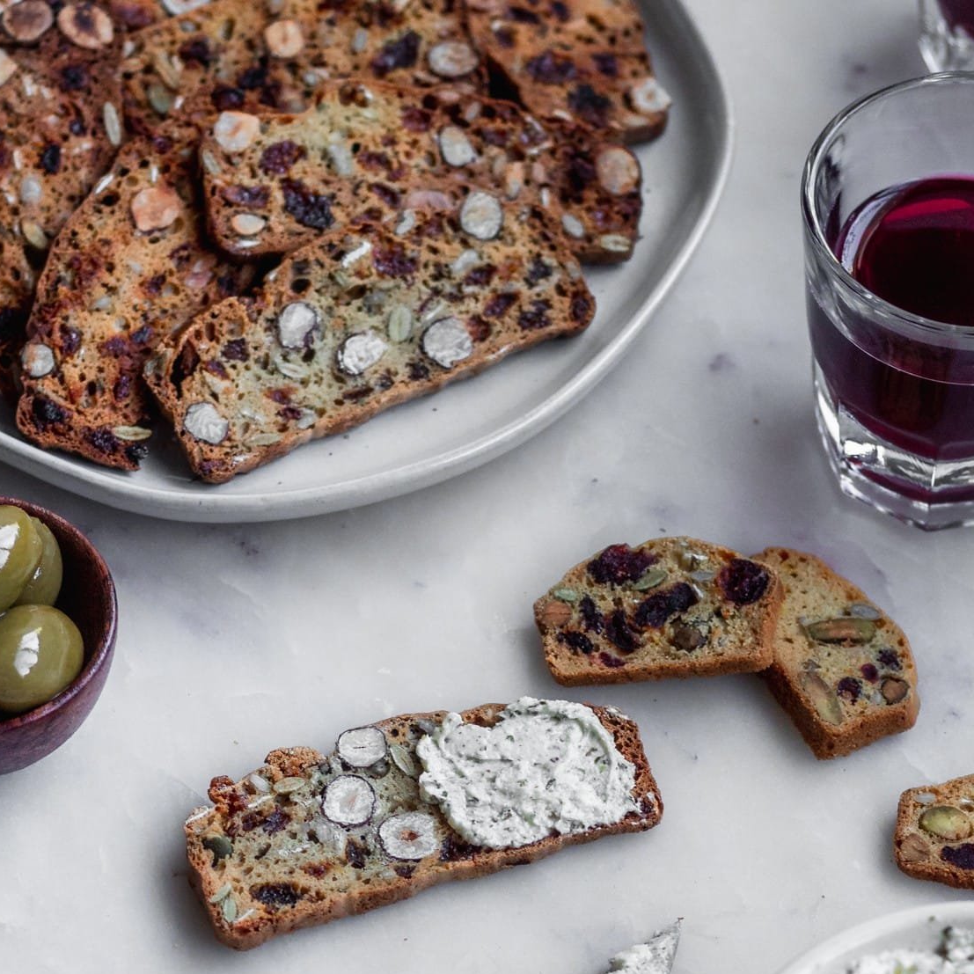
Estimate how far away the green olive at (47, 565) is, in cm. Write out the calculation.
Endpoints: (36, 518), (19, 605)
True size ≈ 2.1 cm
Apparent size = sqrt((36 - 19)^2 + (605 - 518)^2) = 89 px
Focal length ≈ 3210 px
Depth = focal length * true size / apparent size = 3210 * 2.1 / 89 = 75.7 cm
